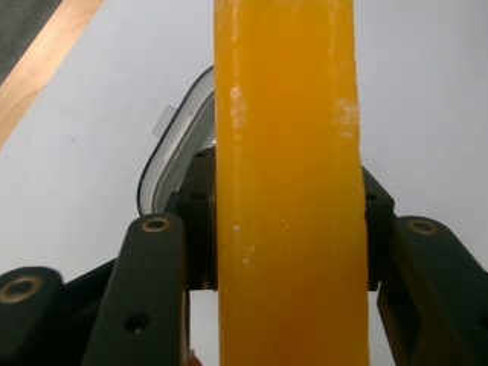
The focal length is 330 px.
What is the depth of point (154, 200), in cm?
21.2
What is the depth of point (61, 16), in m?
0.34
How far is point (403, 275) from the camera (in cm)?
6.9
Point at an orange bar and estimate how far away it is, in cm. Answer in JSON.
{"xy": [292, 255], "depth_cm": 7.4}
